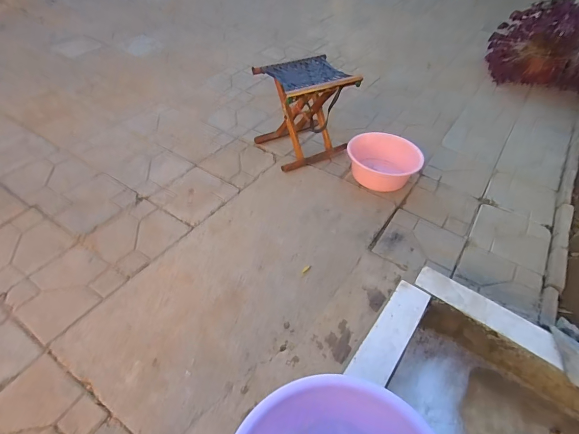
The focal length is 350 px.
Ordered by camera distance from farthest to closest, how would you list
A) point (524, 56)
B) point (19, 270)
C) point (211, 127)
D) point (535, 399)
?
1. point (524, 56)
2. point (211, 127)
3. point (19, 270)
4. point (535, 399)

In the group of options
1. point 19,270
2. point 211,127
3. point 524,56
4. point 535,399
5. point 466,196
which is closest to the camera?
point 535,399

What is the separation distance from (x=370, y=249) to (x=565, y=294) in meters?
0.648

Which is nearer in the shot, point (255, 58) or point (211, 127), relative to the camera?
point (211, 127)

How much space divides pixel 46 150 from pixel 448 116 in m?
1.893

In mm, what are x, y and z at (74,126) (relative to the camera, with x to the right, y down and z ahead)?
(-1003, -422, 1620)

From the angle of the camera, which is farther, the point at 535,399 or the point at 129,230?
the point at 129,230

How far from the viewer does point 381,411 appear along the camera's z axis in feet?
1.897

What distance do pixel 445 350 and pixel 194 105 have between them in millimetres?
1513

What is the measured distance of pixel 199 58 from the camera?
2174 mm

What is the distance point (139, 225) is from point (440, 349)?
0.966 meters

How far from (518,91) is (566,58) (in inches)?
10.22

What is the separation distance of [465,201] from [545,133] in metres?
0.802

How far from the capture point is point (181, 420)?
732 mm

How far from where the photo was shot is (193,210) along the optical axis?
46.64 inches

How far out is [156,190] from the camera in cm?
126.3

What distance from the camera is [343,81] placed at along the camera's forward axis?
1243 mm

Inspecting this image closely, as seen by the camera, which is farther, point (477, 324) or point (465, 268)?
point (465, 268)

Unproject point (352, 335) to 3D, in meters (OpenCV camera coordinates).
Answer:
(0.162, 0.306, 0.894)

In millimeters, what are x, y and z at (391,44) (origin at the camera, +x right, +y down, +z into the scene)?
(723, -1219, 2449)

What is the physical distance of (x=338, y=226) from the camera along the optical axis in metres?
1.169

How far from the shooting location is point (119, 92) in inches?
71.98

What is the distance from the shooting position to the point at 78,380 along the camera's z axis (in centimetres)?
78.4
